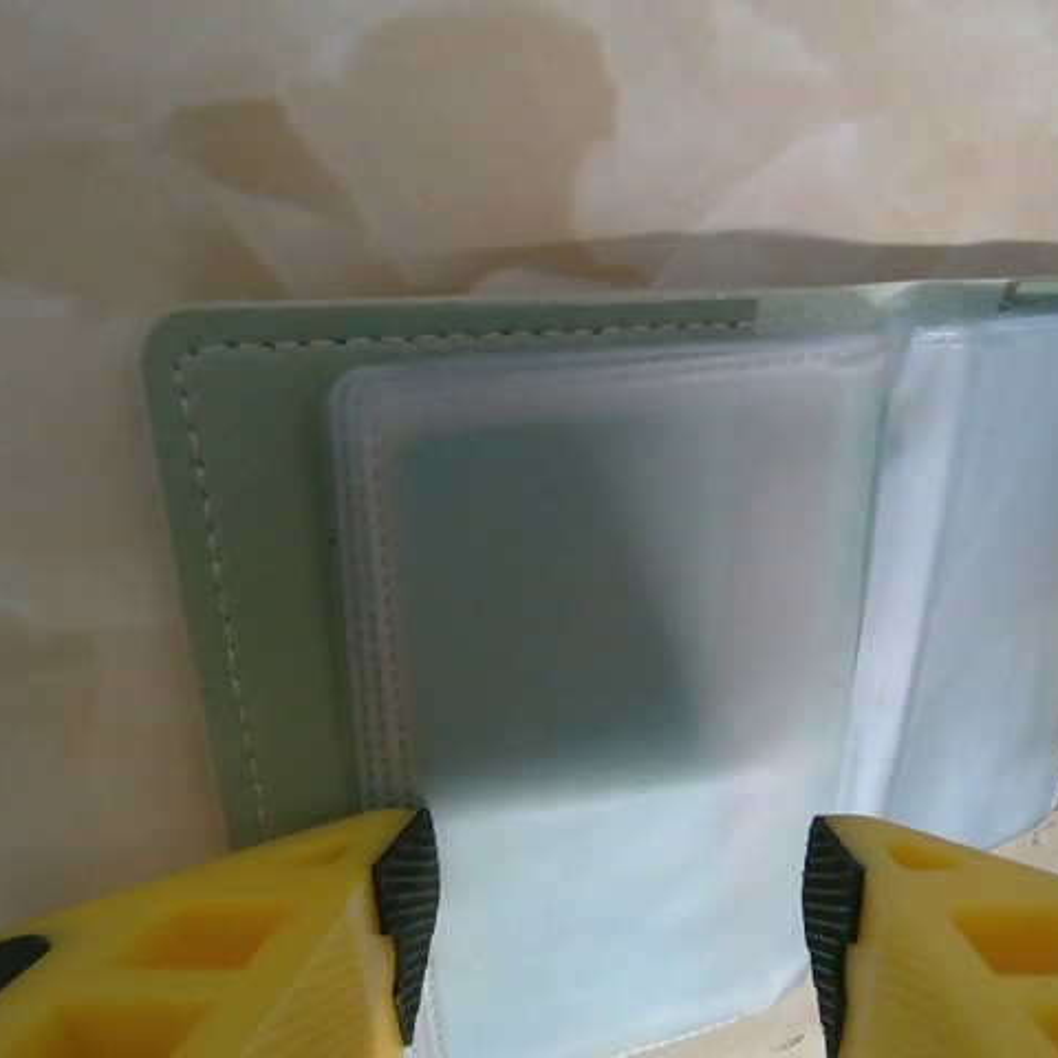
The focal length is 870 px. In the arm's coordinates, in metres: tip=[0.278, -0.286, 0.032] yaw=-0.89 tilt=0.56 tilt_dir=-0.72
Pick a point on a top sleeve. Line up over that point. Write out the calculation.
Top sleeve: pixel (618, 915)
Going straight down, the gripper lands at: (578, 805)
Error right in the picture ≈ 0.006 m
Error up in the picture ≈ -0.019 m
Picture right, in the arm's axes = (cos(yaw), sin(yaw)) = (cos(-0.89), sin(-0.89)) = (0.629, -0.777)
Picture up, in the arm's axes = (-sin(yaw), cos(yaw)) = (0.777, 0.629)
Move = error right × picture right + error up × picture up = 0.006 × (0.629, -0.777) + (-0.019) × (0.777, 0.629) = (-0.011, -0.017) m
Goal = tip + move = (0.278, -0.286) + (-0.011, -0.017) = (0.267, -0.303) m
Distance to move = √((-0.011)² + (-0.017)²) = 0.02025 m
Lined up before moving (within 0.02 m)? 0.02025 ≥ 0.02, so no
